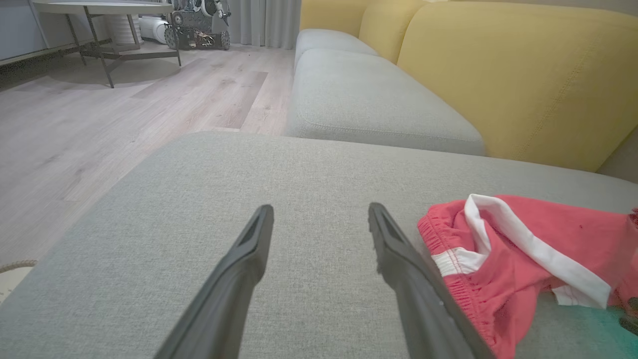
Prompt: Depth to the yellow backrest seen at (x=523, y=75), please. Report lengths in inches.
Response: 24.6 in.

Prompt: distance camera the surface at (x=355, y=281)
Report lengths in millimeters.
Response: 230 mm.

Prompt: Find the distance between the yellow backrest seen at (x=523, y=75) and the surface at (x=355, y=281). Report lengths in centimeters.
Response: 75.7 cm.

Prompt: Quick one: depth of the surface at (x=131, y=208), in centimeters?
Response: 28.5 cm.

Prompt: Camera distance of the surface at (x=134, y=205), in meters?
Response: 0.289 m.

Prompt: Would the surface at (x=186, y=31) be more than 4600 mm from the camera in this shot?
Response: No.

